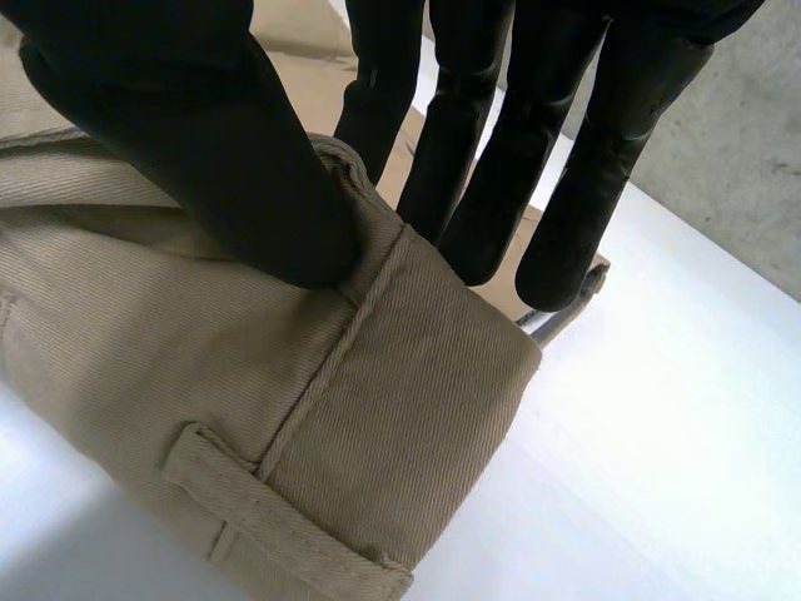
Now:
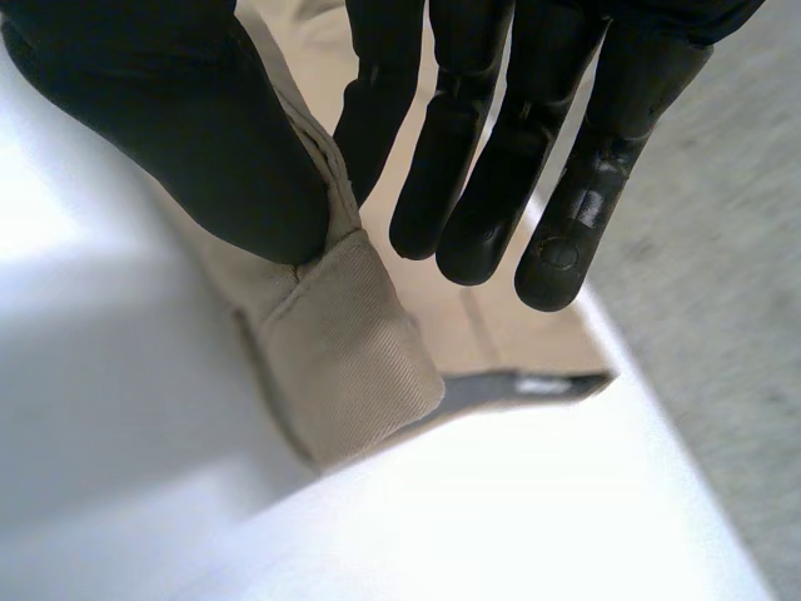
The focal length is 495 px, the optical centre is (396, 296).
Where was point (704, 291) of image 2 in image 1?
[681, 105]
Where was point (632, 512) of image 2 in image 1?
[683, 293]
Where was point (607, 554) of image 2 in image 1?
[670, 320]
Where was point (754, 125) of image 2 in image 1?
out of view
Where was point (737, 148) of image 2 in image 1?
out of view
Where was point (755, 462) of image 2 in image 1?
[784, 230]
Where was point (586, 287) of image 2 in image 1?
hidden
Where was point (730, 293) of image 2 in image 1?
[704, 97]
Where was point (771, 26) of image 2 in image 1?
out of view
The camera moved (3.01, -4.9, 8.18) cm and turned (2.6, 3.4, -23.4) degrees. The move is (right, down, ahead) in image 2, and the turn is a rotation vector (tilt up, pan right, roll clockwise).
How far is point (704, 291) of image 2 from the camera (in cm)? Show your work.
Same point in image 1: (681, 105)
Lens distortion: small
With the camera's turn undone = (681, 105) rotated by (-2.6, -3.4, 23.4) degrees = (686, 252)
Parallax in y = 252 - 291 = -39 px
Pixels from centre = 252 - 296 = -44 px
Depth = (focal length * move down - pixels from centre * move ahead) / parallax = (495 * (-4.9) - (-44) * 8.18) / (-39) = (-2425.5 - (-359.92)) / (-39) = -2065.58 / (-39) = 53.0 cm
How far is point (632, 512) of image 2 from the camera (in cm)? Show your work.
Same point in image 1: (683, 293)
Lens distortion: small
With the camera's turn undone = (683, 293) rotated by (-2.6, -3.4, 23.4) degrees = (621, 420)
Parallax in y = 420 - 512 = -92 px
Pixels from centre = 420 - 296 = 124 px
Depth = (focal length * move down - pixels from centre * move ahead) / parallax = (495 * (-4.9) - 124 * 8.18) / (-92) = (-2425.5 - 1014.32) / (-92) = -3439.82 / (-92) = 37.4 cm
